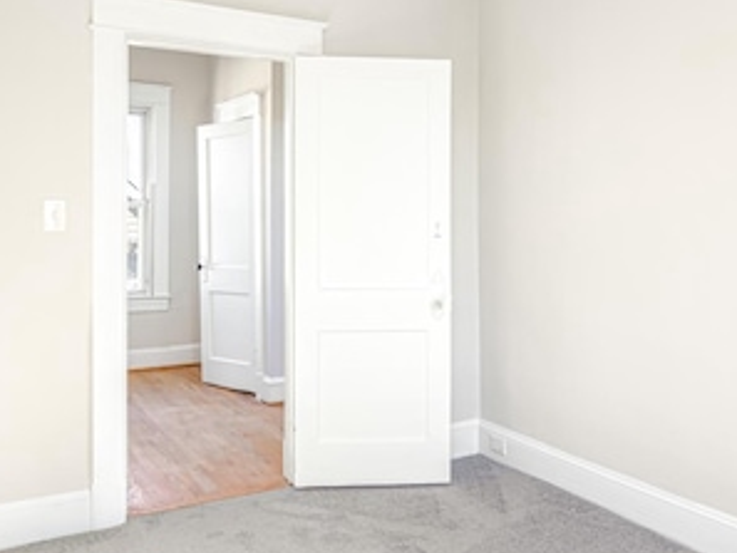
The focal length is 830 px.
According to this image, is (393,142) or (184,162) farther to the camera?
(184,162)

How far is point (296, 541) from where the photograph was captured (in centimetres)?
337

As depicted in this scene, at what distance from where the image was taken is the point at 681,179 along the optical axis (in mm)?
3178

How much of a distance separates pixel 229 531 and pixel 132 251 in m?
4.96

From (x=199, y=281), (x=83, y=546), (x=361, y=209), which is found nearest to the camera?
(x=83, y=546)

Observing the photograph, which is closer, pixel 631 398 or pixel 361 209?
pixel 631 398

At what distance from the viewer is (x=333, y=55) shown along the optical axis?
420cm

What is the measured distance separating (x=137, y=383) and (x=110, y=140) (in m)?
3.86

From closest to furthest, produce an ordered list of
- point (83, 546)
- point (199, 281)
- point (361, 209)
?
point (83, 546) < point (361, 209) < point (199, 281)

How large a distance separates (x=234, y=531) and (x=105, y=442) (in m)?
0.67

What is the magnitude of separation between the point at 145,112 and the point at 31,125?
455cm

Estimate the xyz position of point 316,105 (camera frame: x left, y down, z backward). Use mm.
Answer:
(227, -803, -4049)

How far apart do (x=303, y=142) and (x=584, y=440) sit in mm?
1938

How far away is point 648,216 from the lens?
336 cm

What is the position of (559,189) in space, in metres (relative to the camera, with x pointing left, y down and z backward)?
(-0.93, -0.42, -3.93)

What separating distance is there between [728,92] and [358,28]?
197 centimetres

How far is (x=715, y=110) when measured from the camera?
3.01 m

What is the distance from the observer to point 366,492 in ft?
13.0

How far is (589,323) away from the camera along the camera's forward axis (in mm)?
3737

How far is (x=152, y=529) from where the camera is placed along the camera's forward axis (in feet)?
11.8

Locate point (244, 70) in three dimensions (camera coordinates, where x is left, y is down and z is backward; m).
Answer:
(0.97, -1.66, -7.04)

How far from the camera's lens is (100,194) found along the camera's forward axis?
367 cm

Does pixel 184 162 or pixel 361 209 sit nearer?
pixel 361 209
